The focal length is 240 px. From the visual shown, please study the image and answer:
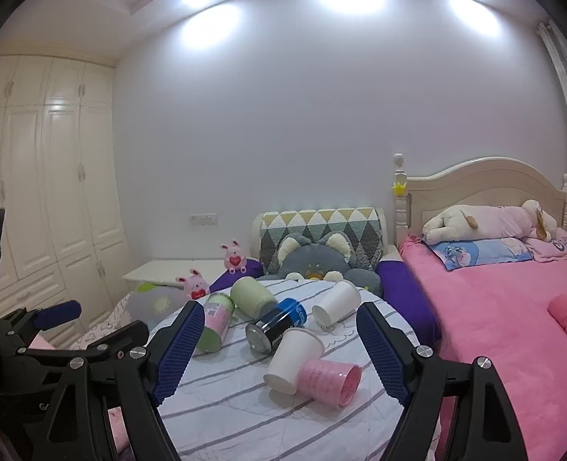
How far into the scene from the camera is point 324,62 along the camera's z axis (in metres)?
1.16

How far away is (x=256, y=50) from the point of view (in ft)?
4.04

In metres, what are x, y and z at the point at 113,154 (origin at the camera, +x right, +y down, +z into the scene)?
(-1.583, -0.738, 1.712)

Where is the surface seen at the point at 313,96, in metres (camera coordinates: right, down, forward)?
(0.179, -0.796, 1.234)

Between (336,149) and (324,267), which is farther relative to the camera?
(336,149)

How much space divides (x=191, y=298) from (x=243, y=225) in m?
0.80

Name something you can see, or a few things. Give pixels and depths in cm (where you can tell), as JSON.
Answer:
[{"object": "pink cup", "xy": [331, 377], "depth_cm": 25.0}, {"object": "pink bed", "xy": [512, 325]}]

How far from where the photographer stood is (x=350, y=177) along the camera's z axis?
130.7 cm

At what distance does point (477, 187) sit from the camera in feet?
3.51

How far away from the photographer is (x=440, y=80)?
988 millimetres

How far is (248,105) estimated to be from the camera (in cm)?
134.0

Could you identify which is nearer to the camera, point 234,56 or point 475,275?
point 475,275

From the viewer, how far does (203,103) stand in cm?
140.6

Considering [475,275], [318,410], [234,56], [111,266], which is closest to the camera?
[318,410]

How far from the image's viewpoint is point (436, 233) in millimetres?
1027

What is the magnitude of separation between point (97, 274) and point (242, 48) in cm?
209.3

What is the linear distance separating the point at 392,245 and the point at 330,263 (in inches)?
17.83

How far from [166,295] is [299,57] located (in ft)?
5.43
